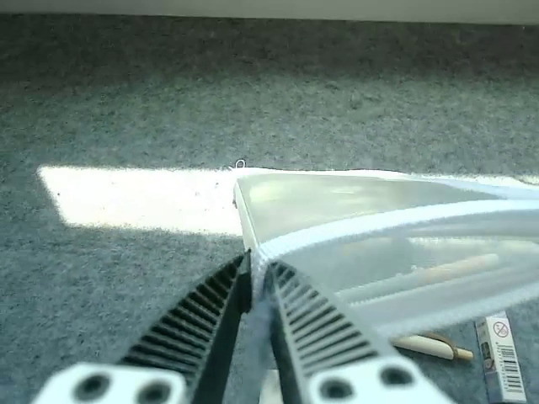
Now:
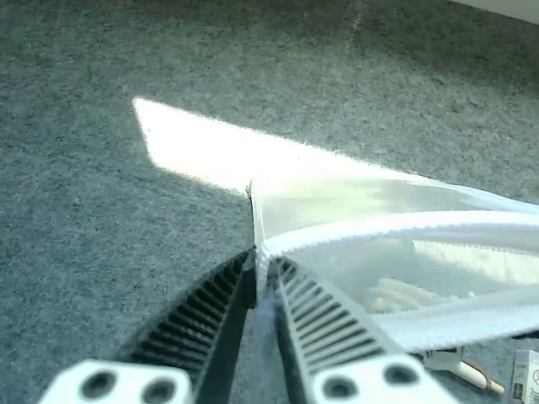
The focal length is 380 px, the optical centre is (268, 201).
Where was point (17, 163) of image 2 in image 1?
out of view
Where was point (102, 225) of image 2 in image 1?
[17, 303]
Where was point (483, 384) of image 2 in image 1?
[450, 353]
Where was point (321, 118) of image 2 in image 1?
[231, 142]
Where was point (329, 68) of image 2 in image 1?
[230, 98]
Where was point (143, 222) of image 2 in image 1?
[63, 287]
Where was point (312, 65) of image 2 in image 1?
[213, 98]
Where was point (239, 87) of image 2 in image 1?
[146, 133]
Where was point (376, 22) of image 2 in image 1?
[263, 51]
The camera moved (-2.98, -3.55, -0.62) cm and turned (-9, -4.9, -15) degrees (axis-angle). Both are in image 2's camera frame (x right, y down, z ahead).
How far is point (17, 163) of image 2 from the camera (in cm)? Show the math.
In image 1: out of view, so can't triangulate
Depth by eye ≈ 30.5 cm
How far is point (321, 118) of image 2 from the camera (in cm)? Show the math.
In image 1: (231, 142)
Lens distortion: small
With the camera's turn undone = (231, 142) rotated by (9, 4.9, 15) degrees = (288, 76)
Shift in y = 76 − 118 = -42 px
Pixels from centre = 76 − 201 = -125 px
Depth = (focal length × move down − pixels from centre × move ahead) / shift = (380 × (-3.55) − (-125) × (-0.62)) / (-42) = (-1349 − 77.5) / (-42) = -1426.5 / (-42) = 34.0 cm
